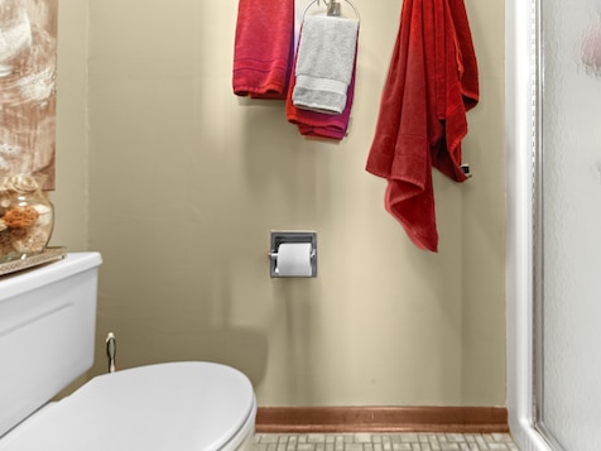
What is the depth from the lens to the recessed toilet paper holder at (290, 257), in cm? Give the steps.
Edges: (269, 254), (317, 254)
True size across the view ≈ 16.2 cm
Apparent size = 317 - 269 = 48 px
Focal length ≈ 390 px
Distance = focal length × true size / apparent size = 390 × 16.2 / 48 = 131.6 cm
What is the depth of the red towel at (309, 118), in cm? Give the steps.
Edges: (356, 39), (341, 140)
True size across the view ≈ 32.2 cm
Apparent size = √((356 - 341)² + (140 - 39)²) = 102 px
Distance = focal length × true size / apparent size = 390 × 32.2 / 102 = 123.1 cm
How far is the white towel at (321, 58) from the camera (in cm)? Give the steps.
Edges: (331, 16), (317, 112)
True size across the view ≈ 29.5 cm
Apparent size = √((331 - 317)² + (112 - 16)²) = 97 px
Distance = focal length × true size / apparent size = 390 × 29.5 / 97 = 118.6 cm
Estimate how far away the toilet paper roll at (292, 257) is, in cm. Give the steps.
Edges: (275, 259), (311, 259)
True size across the view ≈ 11.8 cm
Apparent size = 311 - 275 = 36 px
Distance = focal length × true size / apparent size = 390 × 11.8 / 36 = 127.8 cm
